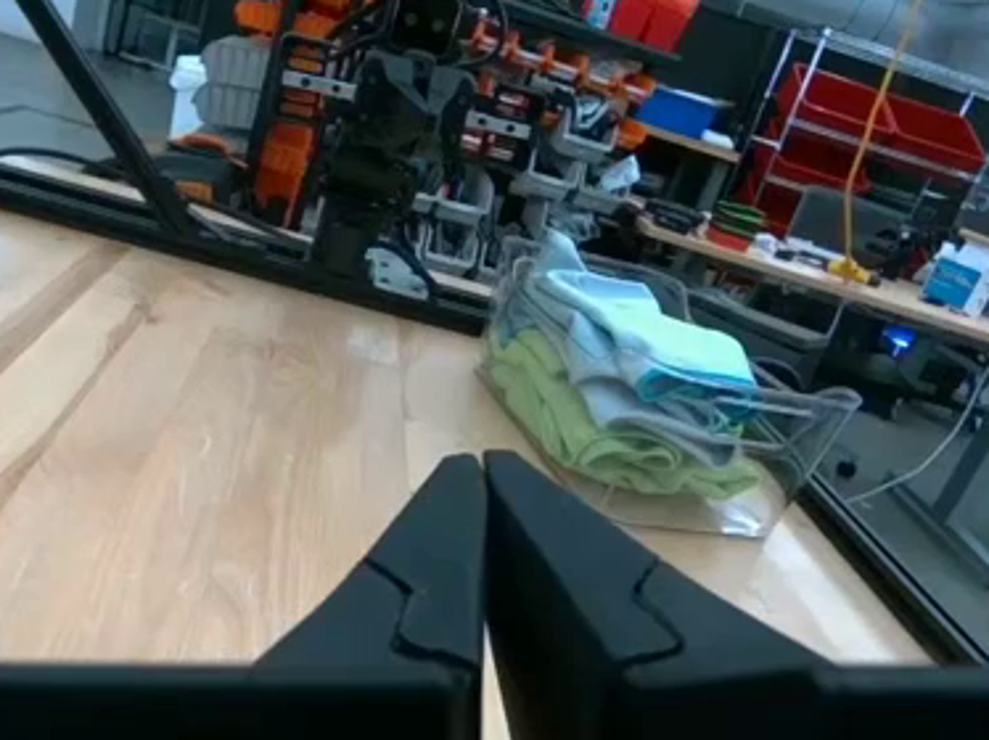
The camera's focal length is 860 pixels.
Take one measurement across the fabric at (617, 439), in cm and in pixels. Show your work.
Physical size ≈ 19.8 cm
Opposite edges: (487, 357), (713, 499)
Size in pixels = √((713 - 487)² + (499 - 357)²) = 267 px
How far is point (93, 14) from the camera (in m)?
5.32
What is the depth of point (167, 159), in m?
2.45
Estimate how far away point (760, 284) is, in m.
2.62
